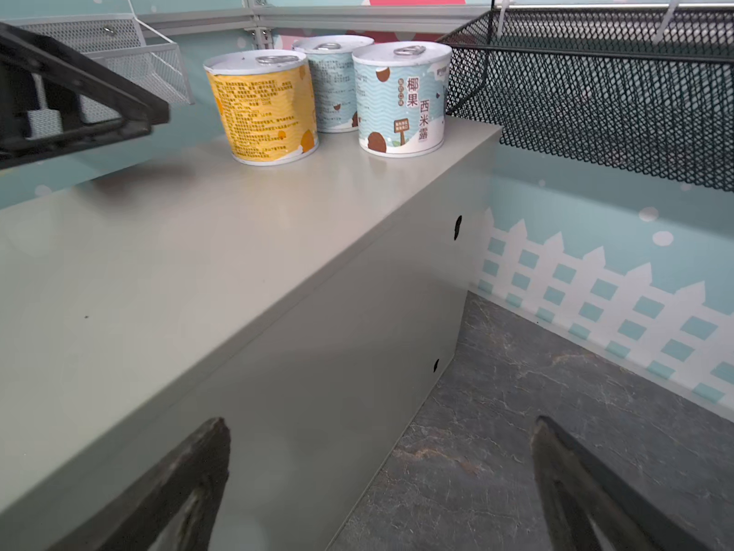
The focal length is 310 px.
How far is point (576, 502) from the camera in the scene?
0.073 meters

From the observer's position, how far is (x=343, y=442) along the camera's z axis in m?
0.267

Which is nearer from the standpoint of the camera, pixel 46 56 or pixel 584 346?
pixel 46 56

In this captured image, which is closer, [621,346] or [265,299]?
[265,299]

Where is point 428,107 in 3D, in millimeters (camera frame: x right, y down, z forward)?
(45, -117, 222)

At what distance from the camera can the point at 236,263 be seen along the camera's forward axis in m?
0.160

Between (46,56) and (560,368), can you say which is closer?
(46,56)

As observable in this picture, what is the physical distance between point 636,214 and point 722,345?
21.5 cm

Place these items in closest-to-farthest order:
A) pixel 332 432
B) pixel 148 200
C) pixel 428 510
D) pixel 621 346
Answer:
pixel 148 200, pixel 332 432, pixel 428 510, pixel 621 346

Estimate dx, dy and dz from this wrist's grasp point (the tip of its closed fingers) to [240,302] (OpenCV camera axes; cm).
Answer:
(-5.9, -3.6, 4.5)

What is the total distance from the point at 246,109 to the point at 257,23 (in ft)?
1.989

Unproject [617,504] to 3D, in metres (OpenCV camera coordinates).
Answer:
(0.050, 0.043, 0.061)

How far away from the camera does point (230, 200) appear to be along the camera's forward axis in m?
0.207

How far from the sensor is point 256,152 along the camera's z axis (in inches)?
9.42

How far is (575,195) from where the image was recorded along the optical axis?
44.6 cm

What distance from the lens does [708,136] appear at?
21.2cm

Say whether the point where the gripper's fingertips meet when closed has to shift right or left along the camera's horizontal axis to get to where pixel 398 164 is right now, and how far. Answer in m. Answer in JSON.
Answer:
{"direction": "right", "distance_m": 0.022}

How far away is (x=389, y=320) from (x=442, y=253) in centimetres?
8.2

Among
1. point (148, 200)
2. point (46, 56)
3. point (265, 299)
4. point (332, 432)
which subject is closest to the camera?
point (265, 299)

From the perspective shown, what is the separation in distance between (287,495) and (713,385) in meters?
0.623

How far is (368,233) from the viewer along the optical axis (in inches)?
6.87

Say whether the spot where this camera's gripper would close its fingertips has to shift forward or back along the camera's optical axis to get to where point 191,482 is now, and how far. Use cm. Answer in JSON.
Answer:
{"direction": "back", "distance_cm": 1.7}

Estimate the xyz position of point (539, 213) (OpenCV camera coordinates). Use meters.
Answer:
(0.286, -0.097, 0.494)

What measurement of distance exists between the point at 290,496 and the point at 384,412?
0.125m

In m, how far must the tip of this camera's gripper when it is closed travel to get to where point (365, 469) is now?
0.300

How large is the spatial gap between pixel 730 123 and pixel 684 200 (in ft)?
0.724

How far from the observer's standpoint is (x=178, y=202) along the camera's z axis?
20.9cm
